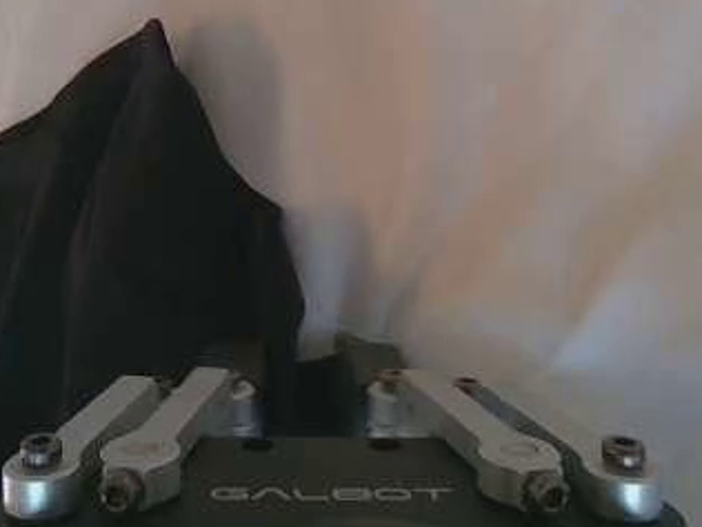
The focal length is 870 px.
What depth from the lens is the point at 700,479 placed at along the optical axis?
0.469 feet

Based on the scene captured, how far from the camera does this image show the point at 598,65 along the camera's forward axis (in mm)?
170

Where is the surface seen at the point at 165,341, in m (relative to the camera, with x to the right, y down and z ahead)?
(-0.052, 0.021, 0.242)

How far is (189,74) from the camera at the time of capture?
0.29m

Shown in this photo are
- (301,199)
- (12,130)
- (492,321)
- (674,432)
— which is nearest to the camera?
(674,432)

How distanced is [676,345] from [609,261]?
0.02m

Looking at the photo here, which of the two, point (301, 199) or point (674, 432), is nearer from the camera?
point (674, 432)

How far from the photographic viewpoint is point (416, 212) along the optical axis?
20.1 centimetres

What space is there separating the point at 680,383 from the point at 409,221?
0.237ft

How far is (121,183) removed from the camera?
27.2cm

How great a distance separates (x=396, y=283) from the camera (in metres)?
0.20

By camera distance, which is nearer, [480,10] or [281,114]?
[480,10]

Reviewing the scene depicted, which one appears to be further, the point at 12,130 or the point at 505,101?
the point at 12,130

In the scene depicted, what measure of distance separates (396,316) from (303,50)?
0.09 metres

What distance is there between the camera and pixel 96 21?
362 mm

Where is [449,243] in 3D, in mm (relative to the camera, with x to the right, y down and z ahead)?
(21, -5, 191)

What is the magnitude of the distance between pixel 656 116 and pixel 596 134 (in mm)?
12

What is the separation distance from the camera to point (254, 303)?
0.752 ft

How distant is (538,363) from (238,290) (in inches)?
3.71

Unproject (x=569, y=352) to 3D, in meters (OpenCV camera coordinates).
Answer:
(0.039, 0.015, 0.163)

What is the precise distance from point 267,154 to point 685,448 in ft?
0.46

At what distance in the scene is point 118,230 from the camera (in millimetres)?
264

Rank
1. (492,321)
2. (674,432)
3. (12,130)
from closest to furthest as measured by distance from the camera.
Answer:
(674,432), (492,321), (12,130)
